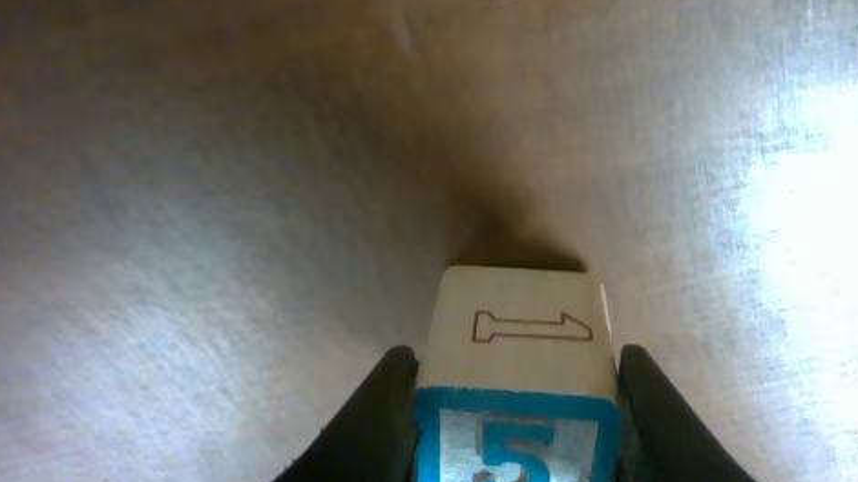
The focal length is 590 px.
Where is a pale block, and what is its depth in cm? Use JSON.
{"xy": [515, 378], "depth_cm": 7.7}
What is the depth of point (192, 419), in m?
0.126
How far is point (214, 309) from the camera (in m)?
0.112
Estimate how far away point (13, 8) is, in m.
0.085
